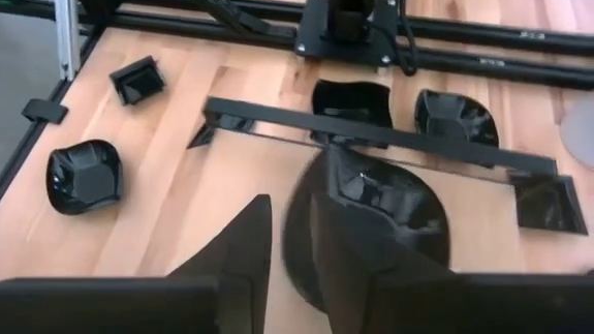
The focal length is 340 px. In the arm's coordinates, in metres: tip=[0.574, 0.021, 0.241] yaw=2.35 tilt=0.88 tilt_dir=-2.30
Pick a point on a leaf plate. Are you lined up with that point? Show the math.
Leaf plate: pixel (372, 210)
Going straight down, the gripper lands at: (292, 257)
Error right in the picture ≈ 0.043 m
Error up in the picture ≈ 0.022 m
Picture right, in the arm's axes = (cos(yaw), sin(yaw)) = (cos(2.35), sin(2.35)) = (-0.703, 0.711)
Picture up, in the arm's axes = (-sin(yaw), cos(yaw)) = (-0.711, -0.703)
Move = error right × picture right + error up × picture up = 0.043 × (-0.703, 0.711) + 0.022 × (-0.711, -0.703) = (-0.046, 0.015) m
Goal = tip + move = (0.574, 0.021) + (-0.046, 0.015) = (0.528, 0.036) m
Distance to move = √((-0.046)² + 0.015²) = 0.048 m
Lined up (within 0.02 m)? 0.048 ≥ 0.02, so no
